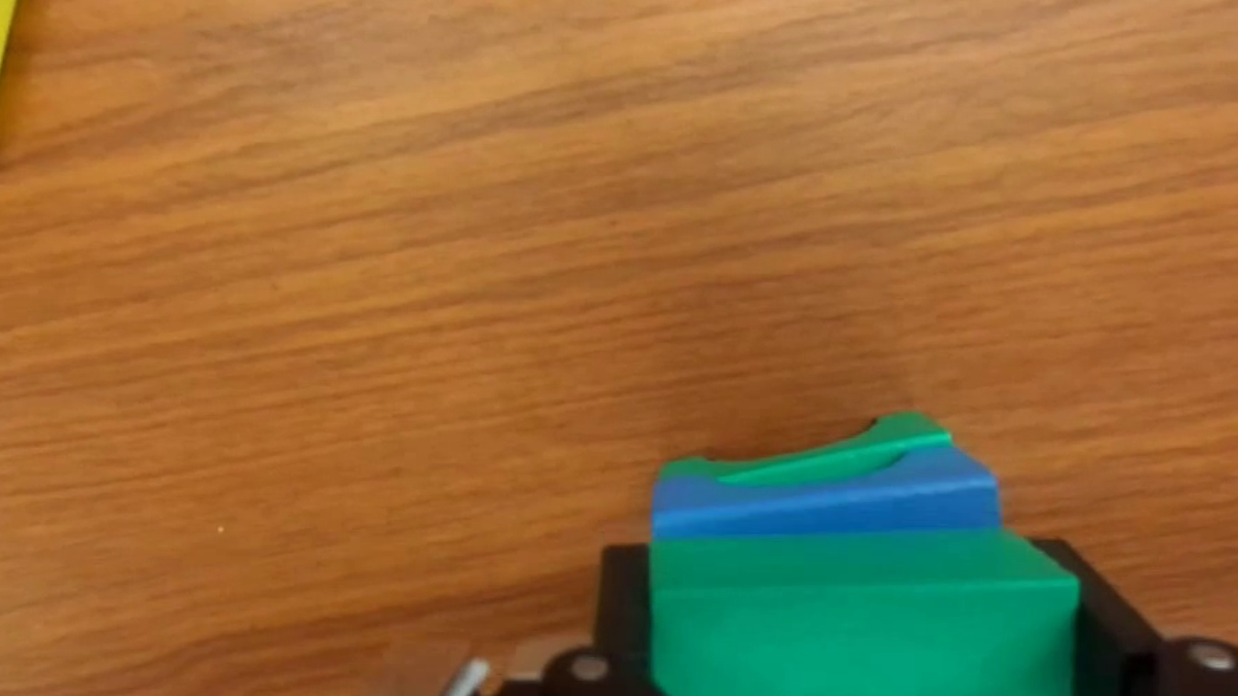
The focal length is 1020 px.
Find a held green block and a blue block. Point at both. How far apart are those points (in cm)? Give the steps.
Held green block: pixel (871, 675), depth ≈ 14.4 cm
Blue block: pixel (822, 508), depth ≈ 18.0 cm
Difference across the image ≈ 2.3 cm
Depth difference = 18.0 − 14.4 = 3.6 cm
Distance = √(difference across the image² + depth difference²) = √(2.3² + 3.6²) = 4.3 cm
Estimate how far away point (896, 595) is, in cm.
14.2
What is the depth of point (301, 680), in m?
0.247
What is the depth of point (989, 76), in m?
0.212
